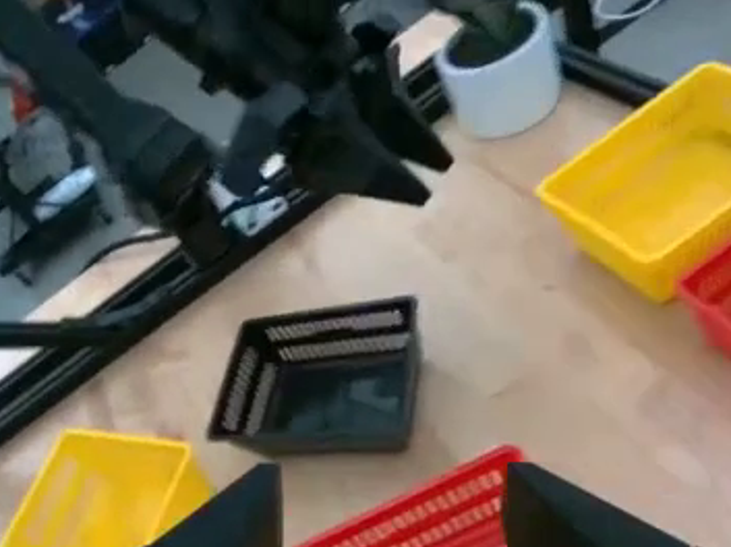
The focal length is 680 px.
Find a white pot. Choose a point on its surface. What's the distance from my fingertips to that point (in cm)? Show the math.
Where the fingertips would meet: at (392, 491), depth: about 10.9 cm
White pot: at (504, 81), depth: about 56.8 cm
Forward = object depth - fingertip depth = 56.8 - 10.9 = 45.9 cm
Right of the fingertips: about 13.9 cm
Down from the fingertips: about -26.8 cm
Distance = sqrt(forward^2 + right^2 + down^2) = sqrt(45.9^2 + 13.9^2 + (-26.8)^2) = 54.9 cm
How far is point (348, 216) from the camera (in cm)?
65.1
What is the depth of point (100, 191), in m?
2.651
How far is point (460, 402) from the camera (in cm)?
47.6
